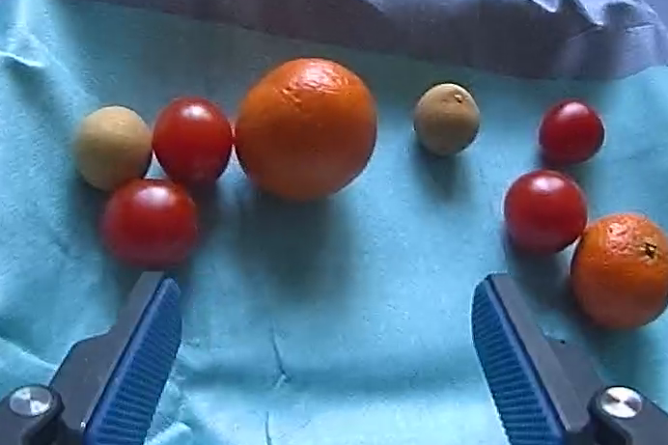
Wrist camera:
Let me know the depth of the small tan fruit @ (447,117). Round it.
9 in.

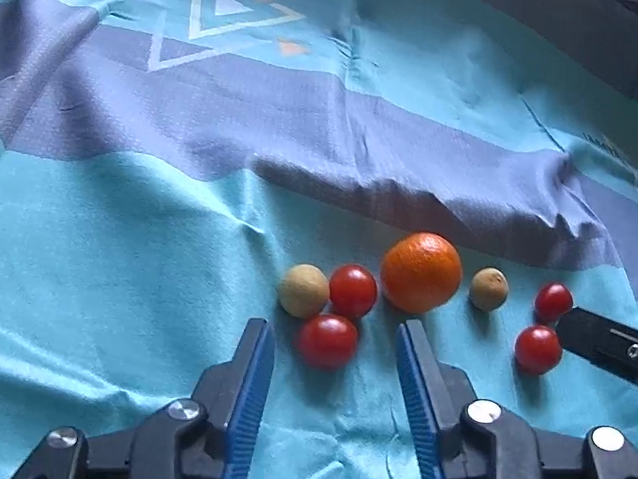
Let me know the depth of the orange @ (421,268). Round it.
8 in.

